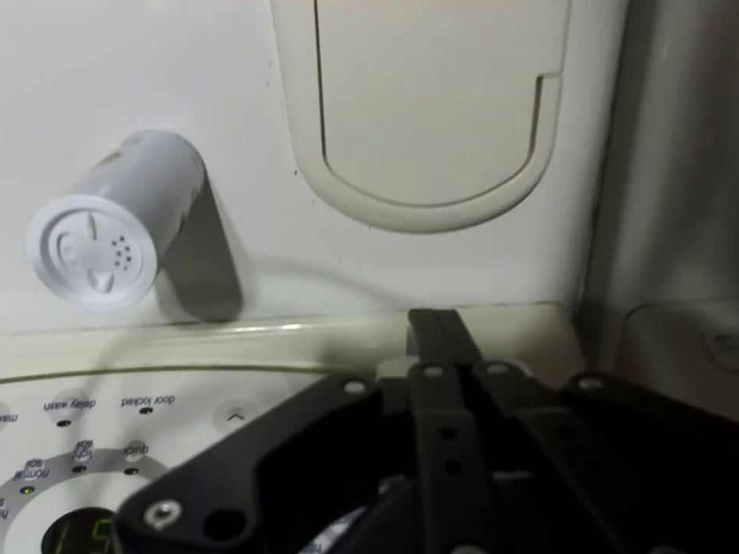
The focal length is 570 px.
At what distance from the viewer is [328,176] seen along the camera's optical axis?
0.261m

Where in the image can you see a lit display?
(87,532)

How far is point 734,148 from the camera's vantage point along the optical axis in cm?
27.6

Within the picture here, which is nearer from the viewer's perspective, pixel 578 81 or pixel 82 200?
pixel 82 200

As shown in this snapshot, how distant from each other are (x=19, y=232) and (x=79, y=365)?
0.070 metres

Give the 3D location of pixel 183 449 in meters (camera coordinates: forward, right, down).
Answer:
(0.242, -0.081, 0.075)

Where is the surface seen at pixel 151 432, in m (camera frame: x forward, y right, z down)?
(0.247, -0.097, 0.069)

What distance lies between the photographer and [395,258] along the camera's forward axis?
28.3cm

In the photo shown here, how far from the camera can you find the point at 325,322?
28.8 centimetres

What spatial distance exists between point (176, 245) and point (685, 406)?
0.223 meters

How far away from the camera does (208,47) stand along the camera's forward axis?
9.26 inches

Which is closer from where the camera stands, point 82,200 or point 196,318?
point 82,200

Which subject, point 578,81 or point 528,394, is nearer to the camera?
point 528,394

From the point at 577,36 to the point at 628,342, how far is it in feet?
0.531

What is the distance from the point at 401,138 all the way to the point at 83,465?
0.201 metres

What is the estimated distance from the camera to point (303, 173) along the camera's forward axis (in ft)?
0.854

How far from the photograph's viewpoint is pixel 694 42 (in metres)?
0.254

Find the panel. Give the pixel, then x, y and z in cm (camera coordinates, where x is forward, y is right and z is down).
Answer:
(191,409), at (25.4, -8.1, 6.1)

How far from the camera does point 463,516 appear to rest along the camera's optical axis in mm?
77
